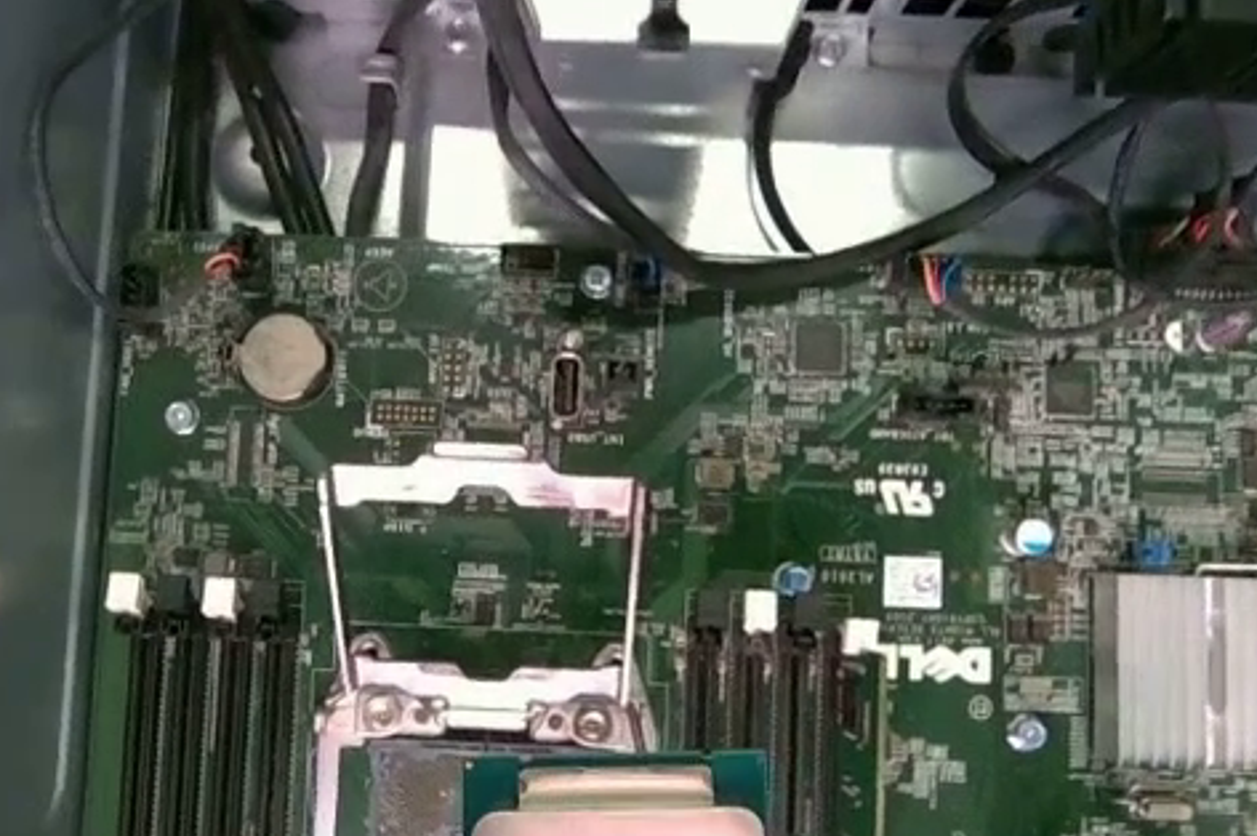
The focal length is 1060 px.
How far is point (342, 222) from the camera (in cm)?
26.5
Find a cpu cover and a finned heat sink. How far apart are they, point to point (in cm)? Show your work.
Cpu cover: pixel (483, 485), depth ≈ 24.1 cm
Finned heat sink: pixel (1207, 669), depth ≈ 22.6 cm
Difference in the image plane ≈ 16.2 cm
Depth difference = 24.1 - 22.6 = 1.5 cm
Distance = sqrt(difference in the image plane^2 + depth difference^2) = sqrt(16.2^2 + 1.5^2) = 16.3 cm
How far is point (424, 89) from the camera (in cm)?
26.6
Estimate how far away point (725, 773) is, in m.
0.155
